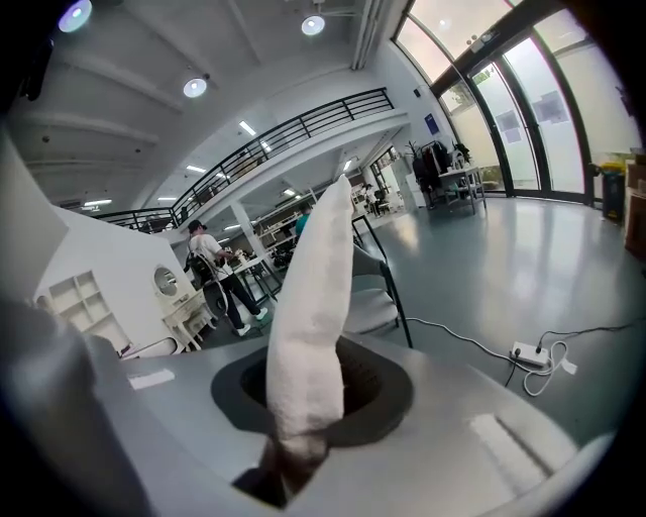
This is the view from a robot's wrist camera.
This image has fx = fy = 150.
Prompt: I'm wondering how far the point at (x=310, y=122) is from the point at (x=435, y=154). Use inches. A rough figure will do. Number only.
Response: 126

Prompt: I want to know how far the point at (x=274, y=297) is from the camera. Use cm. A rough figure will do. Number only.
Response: 270

